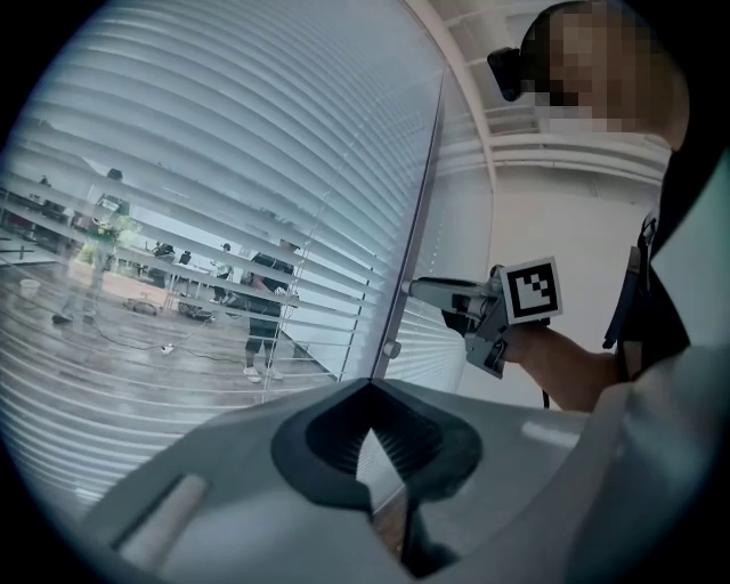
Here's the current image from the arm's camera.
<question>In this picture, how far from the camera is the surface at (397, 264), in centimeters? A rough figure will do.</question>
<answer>Approximately 30 cm.</answer>
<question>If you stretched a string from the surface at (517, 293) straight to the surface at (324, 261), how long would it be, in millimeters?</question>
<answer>Approximately 226 mm.</answer>
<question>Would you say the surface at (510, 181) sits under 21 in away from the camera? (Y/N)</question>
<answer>N.</answer>
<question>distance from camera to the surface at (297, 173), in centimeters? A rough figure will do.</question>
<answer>Approximately 17 cm.</answer>
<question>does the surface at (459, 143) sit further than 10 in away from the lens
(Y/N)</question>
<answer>Y.</answer>
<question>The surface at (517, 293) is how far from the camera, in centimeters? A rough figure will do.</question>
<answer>Approximately 15 cm.</answer>
